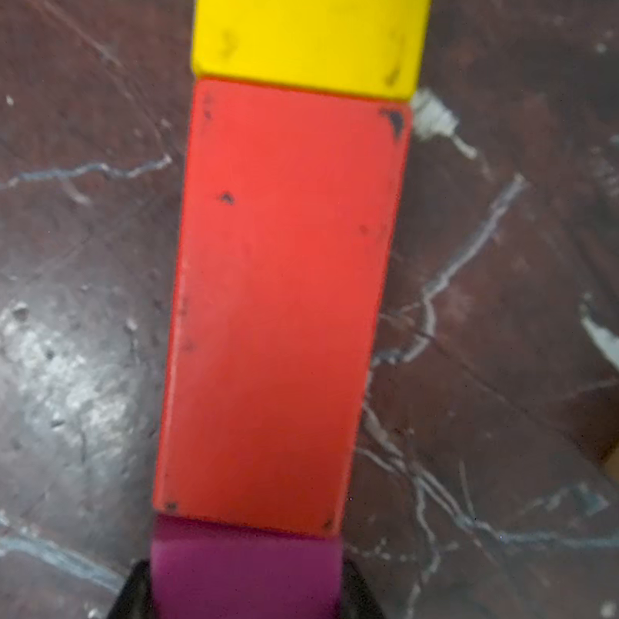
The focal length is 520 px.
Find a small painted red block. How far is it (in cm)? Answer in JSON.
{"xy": [296, 158], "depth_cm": 6.9}
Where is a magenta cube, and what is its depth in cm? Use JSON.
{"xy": [245, 588], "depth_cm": 8.1}
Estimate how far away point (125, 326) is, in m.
0.09
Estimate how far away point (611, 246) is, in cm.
8.4
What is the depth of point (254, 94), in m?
0.07
